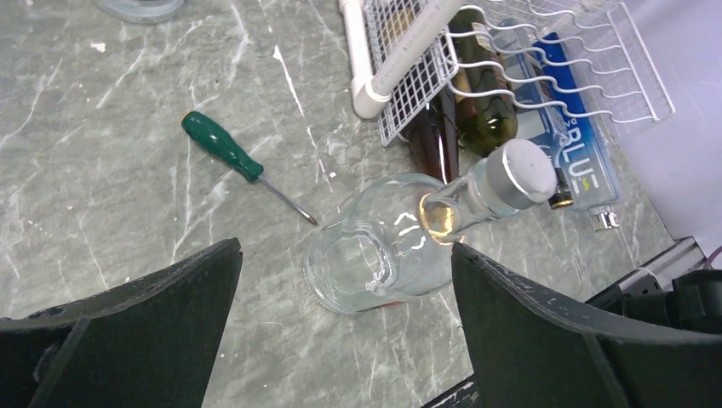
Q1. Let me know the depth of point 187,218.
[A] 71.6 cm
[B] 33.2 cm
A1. B

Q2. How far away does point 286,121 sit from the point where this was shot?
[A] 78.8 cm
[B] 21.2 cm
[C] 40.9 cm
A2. C

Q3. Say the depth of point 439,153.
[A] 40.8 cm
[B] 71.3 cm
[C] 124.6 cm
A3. A

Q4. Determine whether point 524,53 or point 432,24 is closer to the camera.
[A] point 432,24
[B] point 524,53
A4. A

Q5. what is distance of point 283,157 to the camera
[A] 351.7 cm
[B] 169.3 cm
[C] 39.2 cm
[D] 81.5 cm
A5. C

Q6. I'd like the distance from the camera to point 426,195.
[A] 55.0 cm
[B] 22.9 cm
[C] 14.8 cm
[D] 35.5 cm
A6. B

